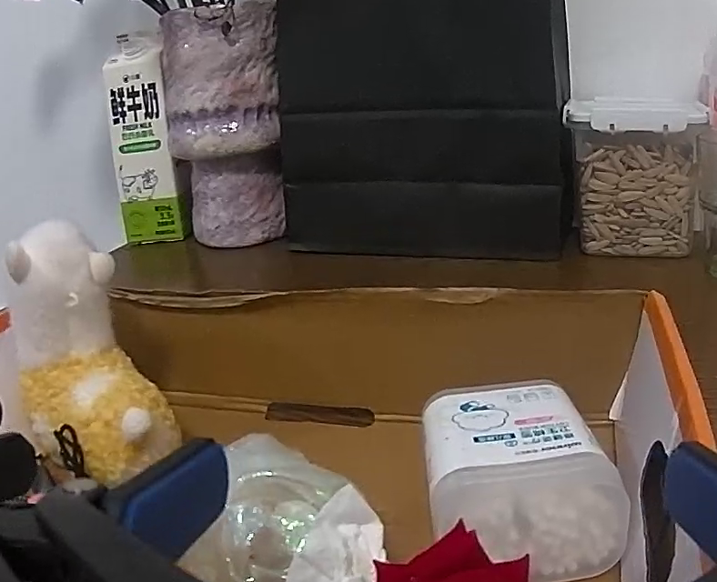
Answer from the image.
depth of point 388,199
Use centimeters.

58.7

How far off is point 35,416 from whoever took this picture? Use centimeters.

29.6

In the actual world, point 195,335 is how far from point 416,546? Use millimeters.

169

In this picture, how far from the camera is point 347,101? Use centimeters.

57.9

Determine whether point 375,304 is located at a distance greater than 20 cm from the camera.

yes

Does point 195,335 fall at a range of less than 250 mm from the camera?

no

